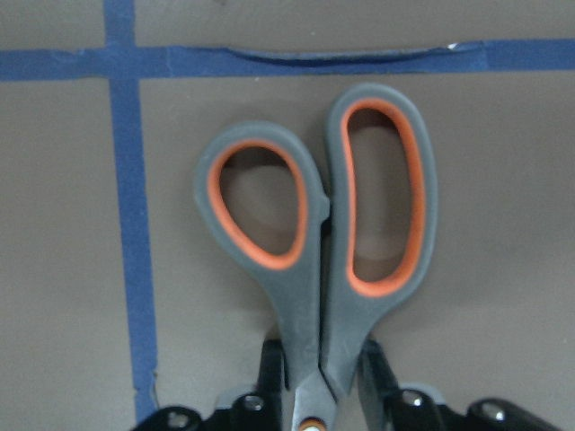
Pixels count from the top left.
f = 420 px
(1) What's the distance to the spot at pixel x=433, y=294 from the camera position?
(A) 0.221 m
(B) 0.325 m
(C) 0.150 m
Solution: C
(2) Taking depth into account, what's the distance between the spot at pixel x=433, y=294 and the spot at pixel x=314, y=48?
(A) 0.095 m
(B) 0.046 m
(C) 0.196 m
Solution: A
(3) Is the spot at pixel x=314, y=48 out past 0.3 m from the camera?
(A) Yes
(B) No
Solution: B
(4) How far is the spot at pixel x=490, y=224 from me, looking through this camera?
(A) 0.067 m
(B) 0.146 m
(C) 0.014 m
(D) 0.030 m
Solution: B
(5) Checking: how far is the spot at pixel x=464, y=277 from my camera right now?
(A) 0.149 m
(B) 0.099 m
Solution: A
